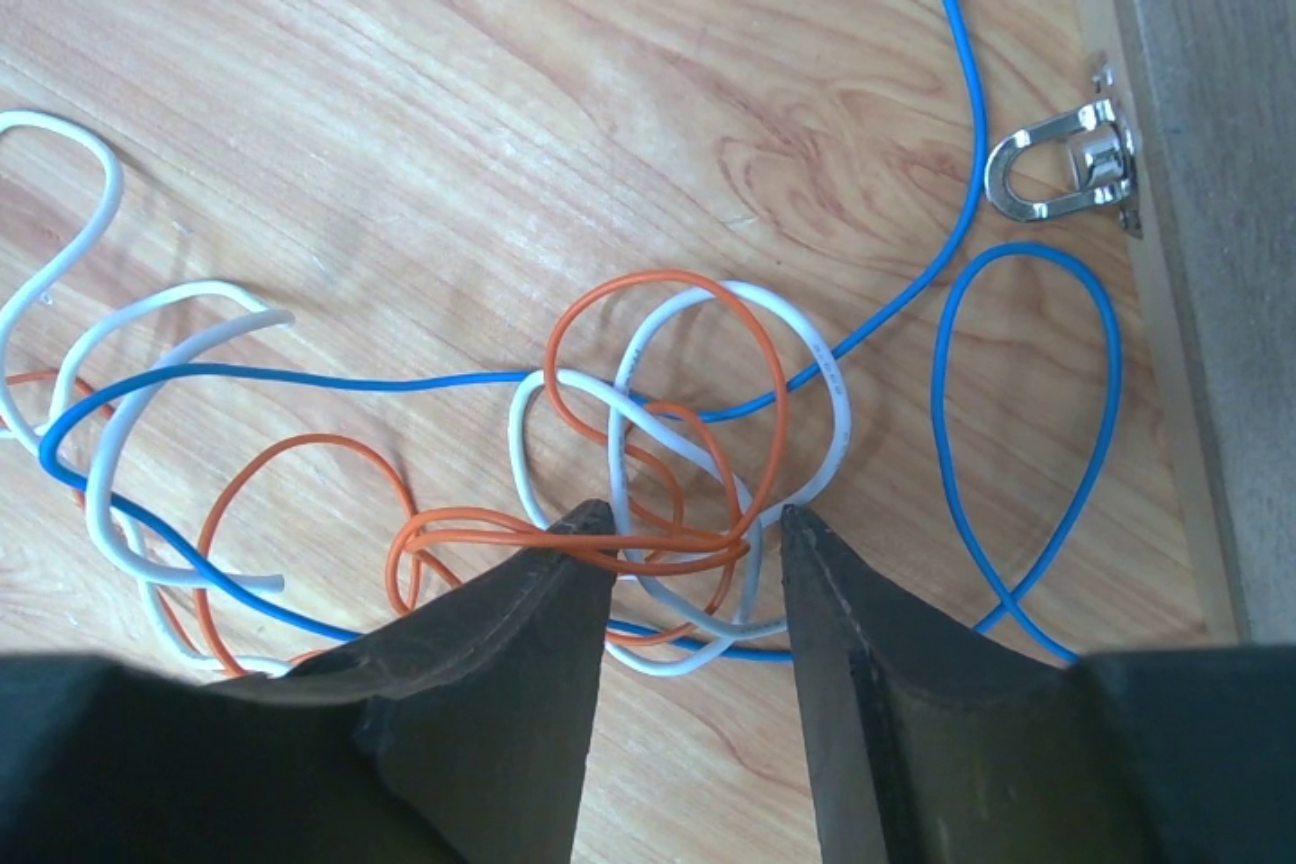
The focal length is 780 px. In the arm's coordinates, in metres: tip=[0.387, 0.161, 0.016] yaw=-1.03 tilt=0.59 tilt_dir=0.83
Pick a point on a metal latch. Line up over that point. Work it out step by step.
Metal latch: at (1093, 130)
Going straight down, the gripper lands at: (703, 520)
Offset right in the picture ≈ 0.061 m
Offset up in the picture ≈ 0.070 m
Picture right, in the arm's axes = (cos(yaw), sin(yaw)) = (cos(-1.03), sin(-1.03)) = (0.515, -0.857)
Picture up, in the arm's axes = (-sin(yaw), cos(yaw)) = (0.857, 0.515)
Move = offset right × picture right + offset up × picture up = 0.061 × (0.515, -0.857) + 0.070 × (0.857, 0.515) = (0.091, -0.016) m
Target = tip + move = (0.387, 0.161) + (0.091, -0.016) = (0.478, 0.145) m
Distance to move = √(0.091² + (-0.016)²) = 0.092 m
Already lined up (within 0.02 m)? 0.092 ≥ 0.02, so no
